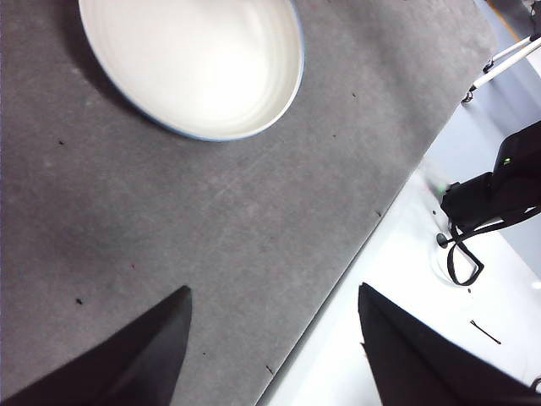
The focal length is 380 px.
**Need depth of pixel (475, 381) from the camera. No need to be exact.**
approximately 70 millimetres

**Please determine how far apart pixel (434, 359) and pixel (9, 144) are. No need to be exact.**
approximately 308 millimetres

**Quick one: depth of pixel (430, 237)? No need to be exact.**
approximately 484 millimetres

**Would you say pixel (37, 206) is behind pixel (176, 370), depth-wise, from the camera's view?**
yes

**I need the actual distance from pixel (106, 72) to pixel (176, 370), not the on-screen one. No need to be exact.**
approximately 274 millimetres

